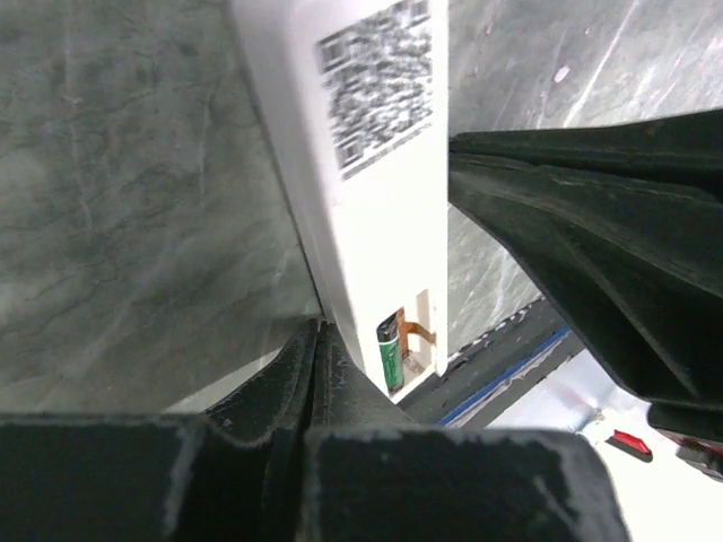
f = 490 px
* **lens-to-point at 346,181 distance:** 9.8 centimeters
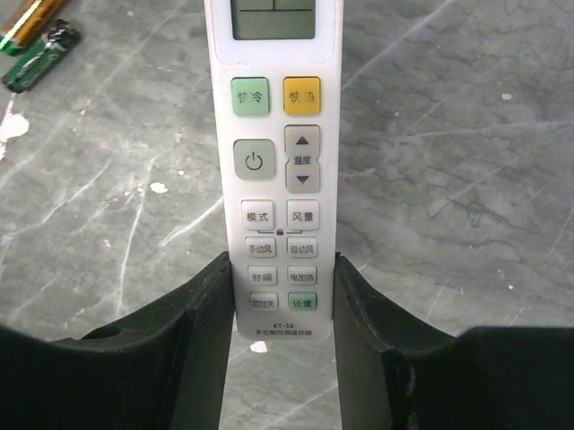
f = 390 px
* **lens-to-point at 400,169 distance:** 18.5 centimeters
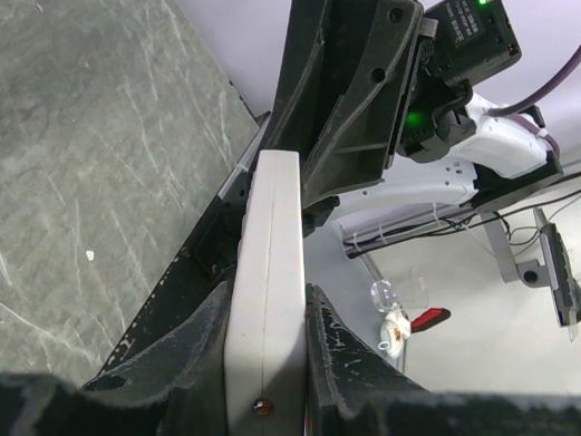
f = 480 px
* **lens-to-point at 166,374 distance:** 7.9 centimeters
